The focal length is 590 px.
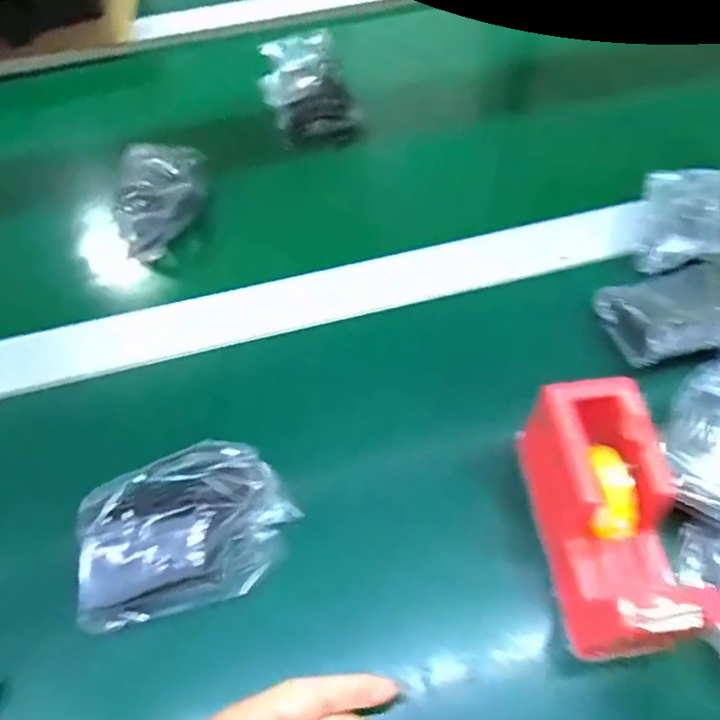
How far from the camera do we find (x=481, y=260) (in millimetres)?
474

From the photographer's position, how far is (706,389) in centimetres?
37.1

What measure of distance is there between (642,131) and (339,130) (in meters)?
0.304

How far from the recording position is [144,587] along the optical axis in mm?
316

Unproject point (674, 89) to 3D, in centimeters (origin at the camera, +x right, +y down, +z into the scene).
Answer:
(30.4, -26.1, 57.0)

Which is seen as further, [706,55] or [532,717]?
[706,55]

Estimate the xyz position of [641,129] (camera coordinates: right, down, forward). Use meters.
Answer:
(0.281, -0.231, 0.589)

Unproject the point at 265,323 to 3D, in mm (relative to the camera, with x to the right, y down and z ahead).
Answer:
(-71, -27, 446)

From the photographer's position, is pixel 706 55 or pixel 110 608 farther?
pixel 706 55

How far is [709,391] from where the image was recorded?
0.370 m

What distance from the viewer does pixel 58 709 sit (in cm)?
39.6

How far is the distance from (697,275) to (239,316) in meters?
0.328

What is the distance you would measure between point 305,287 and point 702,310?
0.274 metres

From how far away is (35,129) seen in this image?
0.711m

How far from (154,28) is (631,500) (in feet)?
2.411

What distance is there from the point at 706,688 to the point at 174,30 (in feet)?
2.646

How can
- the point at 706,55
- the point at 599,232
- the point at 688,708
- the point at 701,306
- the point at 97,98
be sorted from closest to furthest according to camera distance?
1. the point at 688,708
2. the point at 701,306
3. the point at 599,232
4. the point at 706,55
5. the point at 97,98

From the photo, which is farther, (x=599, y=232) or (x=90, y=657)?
(x=599, y=232)

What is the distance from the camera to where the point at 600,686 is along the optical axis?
320 mm

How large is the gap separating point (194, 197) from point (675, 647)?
46.5 cm

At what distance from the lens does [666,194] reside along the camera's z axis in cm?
46.6

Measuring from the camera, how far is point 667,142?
586 millimetres

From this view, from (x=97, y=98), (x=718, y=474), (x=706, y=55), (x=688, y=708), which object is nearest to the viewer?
(x=688, y=708)
